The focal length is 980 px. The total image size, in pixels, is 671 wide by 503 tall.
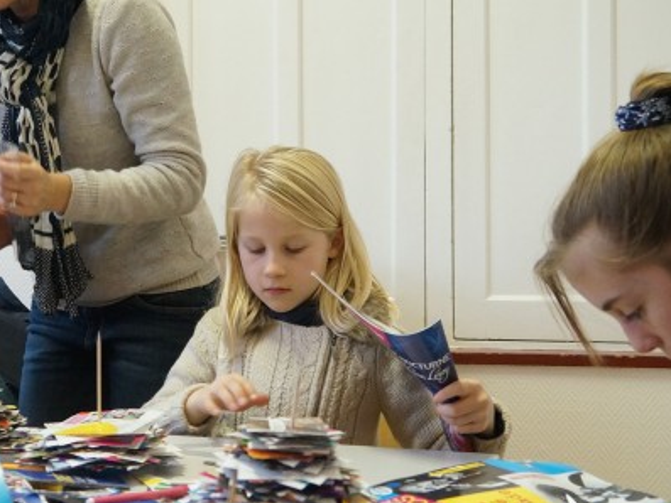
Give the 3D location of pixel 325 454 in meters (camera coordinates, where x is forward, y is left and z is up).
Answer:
(0.92, 0.01, -0.19)

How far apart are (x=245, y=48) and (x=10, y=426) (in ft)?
5.40

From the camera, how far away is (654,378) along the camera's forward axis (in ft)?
8.39

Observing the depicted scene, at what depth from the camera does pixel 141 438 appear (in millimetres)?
1153

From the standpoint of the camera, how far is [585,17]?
2.54 m

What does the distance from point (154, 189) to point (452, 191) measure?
4.00 ft

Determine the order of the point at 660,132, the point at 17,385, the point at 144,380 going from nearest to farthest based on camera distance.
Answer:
the point at 660,132 → the point at 144,380 → the point at 17,385

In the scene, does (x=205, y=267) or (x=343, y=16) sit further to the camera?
(x=343, y=16)

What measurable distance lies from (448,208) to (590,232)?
1.49m

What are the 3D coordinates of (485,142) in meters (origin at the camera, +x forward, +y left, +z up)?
(2.59, -0.39, 0.28)

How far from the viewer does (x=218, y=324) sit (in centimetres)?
162

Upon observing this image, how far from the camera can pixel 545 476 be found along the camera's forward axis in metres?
1.17

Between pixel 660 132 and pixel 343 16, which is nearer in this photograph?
pixel 660 132

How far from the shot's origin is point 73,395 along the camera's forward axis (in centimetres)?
166

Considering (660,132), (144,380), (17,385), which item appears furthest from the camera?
(17,385)

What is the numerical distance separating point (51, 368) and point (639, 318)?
3.31ft

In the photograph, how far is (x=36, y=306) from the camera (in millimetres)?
1684

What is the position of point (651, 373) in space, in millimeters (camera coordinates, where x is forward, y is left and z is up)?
(2556, -786, -306)

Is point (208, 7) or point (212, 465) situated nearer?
point (212, 465)

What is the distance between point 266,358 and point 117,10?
0.62 metres

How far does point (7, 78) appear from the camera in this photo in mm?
1635

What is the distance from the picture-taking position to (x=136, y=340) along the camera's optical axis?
1638 millimetres

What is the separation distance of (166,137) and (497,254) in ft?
4.03
